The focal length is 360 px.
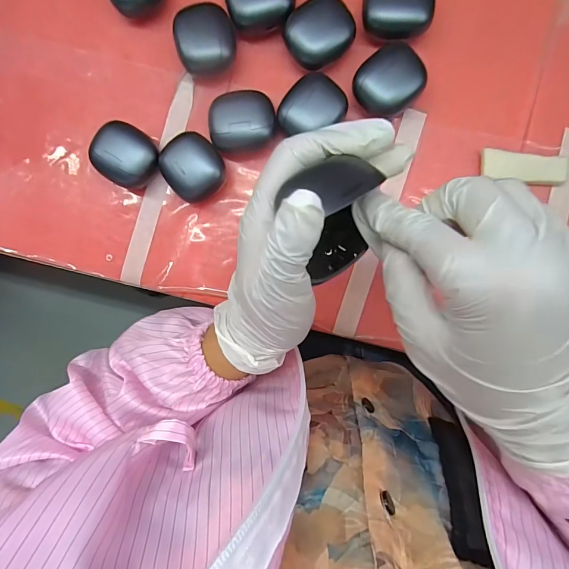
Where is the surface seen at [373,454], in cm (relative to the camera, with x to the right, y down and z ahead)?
(5.0, 9.6, 20.3)

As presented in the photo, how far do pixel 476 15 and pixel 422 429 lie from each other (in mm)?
332

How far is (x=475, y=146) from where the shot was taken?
315 millimetres

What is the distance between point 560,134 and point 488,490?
0.963ft

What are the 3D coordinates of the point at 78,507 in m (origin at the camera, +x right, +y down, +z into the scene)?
(-0.081, 0.088, 0.141)

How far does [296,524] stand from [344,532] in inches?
0.90

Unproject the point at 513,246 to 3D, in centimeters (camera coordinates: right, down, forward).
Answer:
(9.1, -1.5, 14.3)

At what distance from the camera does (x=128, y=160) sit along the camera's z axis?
0.310 m

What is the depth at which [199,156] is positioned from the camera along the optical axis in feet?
1.006

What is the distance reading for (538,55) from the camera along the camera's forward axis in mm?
306

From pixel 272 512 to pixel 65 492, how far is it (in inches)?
3.35

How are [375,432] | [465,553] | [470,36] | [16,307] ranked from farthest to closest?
[16,307] → [470,36] → [375,432] → [465,553]

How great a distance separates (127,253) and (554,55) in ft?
1.365

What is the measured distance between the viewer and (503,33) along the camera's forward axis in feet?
0.992

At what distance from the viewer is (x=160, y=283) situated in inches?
13.23

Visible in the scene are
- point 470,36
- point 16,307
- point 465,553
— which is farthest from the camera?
point 16,307

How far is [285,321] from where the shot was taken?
7.06 inches

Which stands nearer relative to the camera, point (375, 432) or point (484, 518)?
point (484, 518)

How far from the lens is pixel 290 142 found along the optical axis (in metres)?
0.177

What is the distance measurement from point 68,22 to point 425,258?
400 millimetres

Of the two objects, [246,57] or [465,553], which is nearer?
[465,553]

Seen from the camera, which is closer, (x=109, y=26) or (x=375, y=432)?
(x=375, y=432)

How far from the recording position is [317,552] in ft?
0.510
